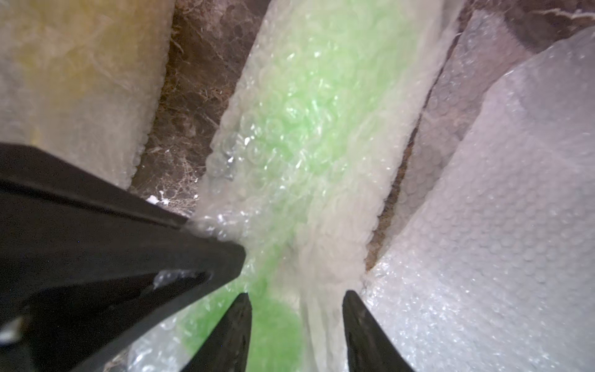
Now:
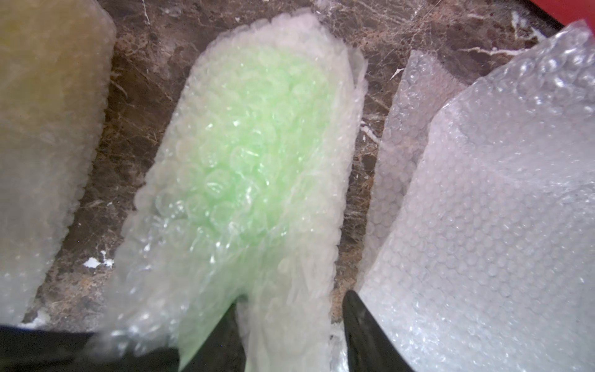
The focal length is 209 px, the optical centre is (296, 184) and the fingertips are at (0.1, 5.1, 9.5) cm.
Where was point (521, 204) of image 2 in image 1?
[577, 191]
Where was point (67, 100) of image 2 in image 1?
[139, 52]
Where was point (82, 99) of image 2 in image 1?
[150, 53]
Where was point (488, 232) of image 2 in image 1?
[532, 216]
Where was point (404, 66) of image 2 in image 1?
[463, 30]
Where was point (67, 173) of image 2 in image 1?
[137, 119]
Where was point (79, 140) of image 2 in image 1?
[147, 90]
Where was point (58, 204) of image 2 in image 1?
[130, 145]
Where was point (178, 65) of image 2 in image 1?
[229, 25]
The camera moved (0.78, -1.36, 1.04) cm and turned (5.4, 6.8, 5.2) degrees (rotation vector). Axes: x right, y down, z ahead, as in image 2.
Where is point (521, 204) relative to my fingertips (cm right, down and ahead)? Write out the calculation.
Same point in image 1: (577, 191)
Lens distortion: small
Corrected for the turn = (577, 191) rotated by (-5.4, -6.8, -5.2) degrees = (518, 187)
Disparity in y = 187 − 204 = -17 px
Pixels from centre = 187 − 184 = 3 px
Depth = (focal length × move down − pixels from centre × move ahead) ÷ disparity = (209 × (-1.36) − 3 × 1.04) ÷ (-17) = (-284.24 − 3.12) ÷ (-17) = -287.36 ÷ (-17) = 16.9 cm
Right of the camera ≈ 18.3 cm
Down from the camera ≈ 1.5 cm
From the fingertips = (right, down, depth) − fingertips = (18.3, 1.5, 16.9) − (0.1, 5.1, 9.5) = (18.2, -3.6, 7.4) cm
Between the fingers? no
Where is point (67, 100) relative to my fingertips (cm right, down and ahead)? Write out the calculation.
Same point in image 1: (139, 52)
Lens distortion: small
Corrected for the turn = (139, 52) rotated by (-5.4, -6.8, -5.2) degrees = (95, 82)
Disparity in x = 95 − 67 = 28 px
Pixels from centre = 95 − 296 = -201 px
Depth = (focal length × move right − pixels from centre × move ahead) ÷ disparity = (209 × 0.78 − (-201) × 1.04) ÷ 28 = (163.02 − (-209.04)) ÷ 28 = 372.06 ÷ 28 = 13.3 cm
Right of the camera ≈ -14.7 cm
Down from the camera ≈ -5.0 cm
From the fingertips = (right, down, depth) − fingertips = (-14.7, -5.0, 13.3) − (0.1, 5.1, 9.5) = (-14.8, -10.1, 3.8) cm
Between the fingers? no
